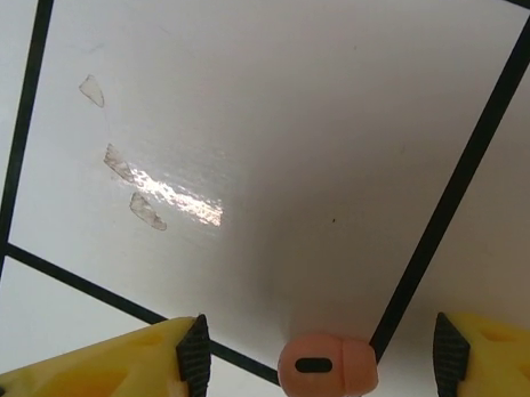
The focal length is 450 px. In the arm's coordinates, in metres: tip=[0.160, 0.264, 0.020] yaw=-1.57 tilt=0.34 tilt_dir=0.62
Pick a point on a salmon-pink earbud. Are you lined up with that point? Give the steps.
Salmon-pink earbud: pixel (329, 363)
Spot straight below the gripper: (329, 311)
Gap right in the image ≈ 0.002 m
Gap up in the image ≈ -0.007 m
Image right, in the arm's axes = (cos(yaw), sin(yaw)) = (cos(-1.57), sin(-1.57)) = (0.001, -1.000)
Image up, in the arm's axes = (-sin(yaw), cos(yaw)) = (1.000, 0.001)
Move = gap right × image right + gap up × image up = 0.002 × (0.001, -1.000) + (-0.007) × (1.000, 0.001) = (-0.007, -0.002) m
Goal = tip + move = (0.160, 0.264) + (-0.007, -0.002) = (0.153, 0.262) m
Distance to move = √((-0.007)² + (-0.002)²) = 0.007 m
Lined up (within 0.02 m)? 0.007 < 0.02, so yes
